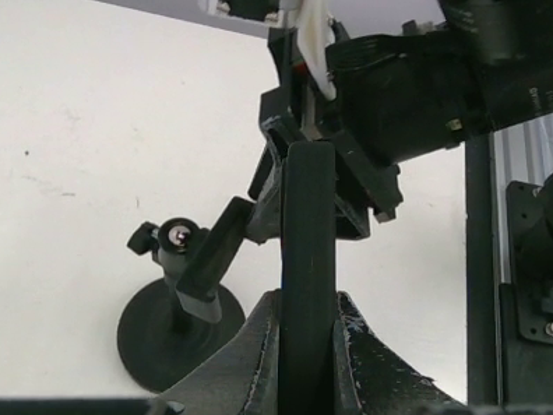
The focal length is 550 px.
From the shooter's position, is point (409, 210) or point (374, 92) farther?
point (409, 210)

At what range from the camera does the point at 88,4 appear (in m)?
0.73

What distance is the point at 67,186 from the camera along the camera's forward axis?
0.57 m

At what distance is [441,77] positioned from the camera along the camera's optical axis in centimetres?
24.7

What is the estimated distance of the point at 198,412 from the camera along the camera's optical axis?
70 millimetres

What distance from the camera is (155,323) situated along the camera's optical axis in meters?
0.48

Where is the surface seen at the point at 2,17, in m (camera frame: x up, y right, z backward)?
(0.228, -0.330, -0.695)

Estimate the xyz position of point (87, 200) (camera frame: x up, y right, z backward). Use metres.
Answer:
(0.006, -0.189, -0.563)

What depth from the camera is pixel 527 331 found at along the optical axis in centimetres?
51.8

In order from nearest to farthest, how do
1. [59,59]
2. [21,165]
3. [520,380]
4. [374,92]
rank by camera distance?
[374,92]
[520,380]
[21,165]
[59,59]

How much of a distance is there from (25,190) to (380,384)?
1.804 feet

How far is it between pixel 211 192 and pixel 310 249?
468 mm

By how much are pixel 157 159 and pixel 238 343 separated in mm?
517

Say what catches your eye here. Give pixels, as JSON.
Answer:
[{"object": "phone stand", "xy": [179, 323]}]

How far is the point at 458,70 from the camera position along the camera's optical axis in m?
0.24

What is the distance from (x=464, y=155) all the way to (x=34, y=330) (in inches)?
19.78

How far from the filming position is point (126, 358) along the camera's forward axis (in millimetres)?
466

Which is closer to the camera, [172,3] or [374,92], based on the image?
[374,92]
